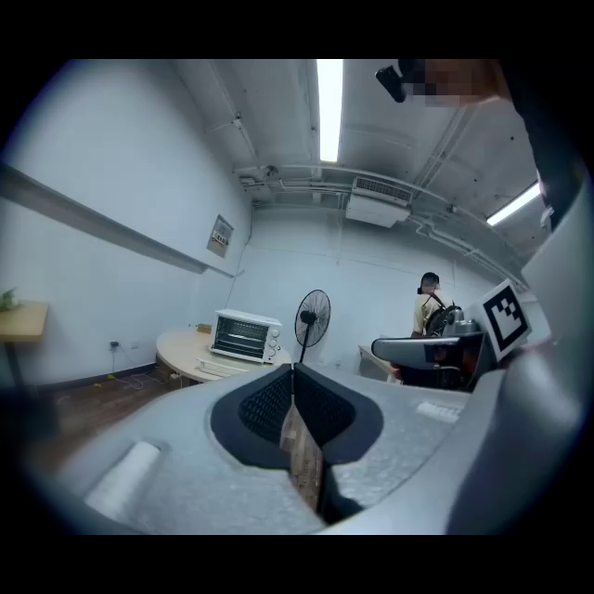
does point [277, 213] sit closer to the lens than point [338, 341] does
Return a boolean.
false

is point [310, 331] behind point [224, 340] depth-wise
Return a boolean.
true

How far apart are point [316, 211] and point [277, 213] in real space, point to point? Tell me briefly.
~0.79 metres

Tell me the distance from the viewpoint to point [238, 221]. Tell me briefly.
Depth: 2.29 metres.

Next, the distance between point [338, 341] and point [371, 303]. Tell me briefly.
Around 0.84 metres, point to point.

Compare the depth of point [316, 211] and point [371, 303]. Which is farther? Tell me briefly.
Farther: point [316, 211]

